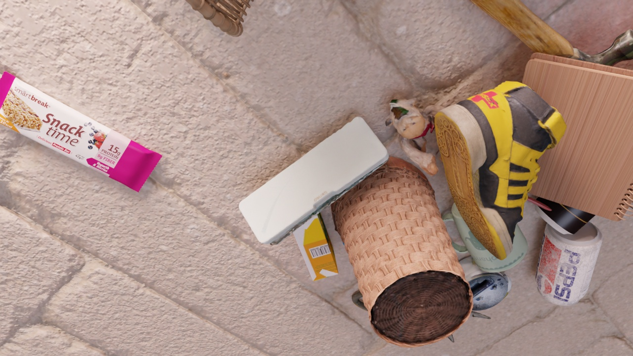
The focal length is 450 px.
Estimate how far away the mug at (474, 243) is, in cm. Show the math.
Endpoints: (442, 218), (528, 248)
Actual size ≈ 13.6 cm
Apparent size = sqrt((528 - 442)^2 + (248 - 218)^2) = 91 px
Distance = focal length * actual size / apparent size = 450 * 13.6 / 91 = 67.3 cm
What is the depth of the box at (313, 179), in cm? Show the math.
Endpoints: (250, 228), (376, 135)
Actual size ≈ 20.0 cm
Apparent size = sqrt((376 - 250)^2 + (228 - 135)^2) = 157 px
Distance = focal length * actual size / apparent size = 450 * 20.0 / 157 = 57.3 cm
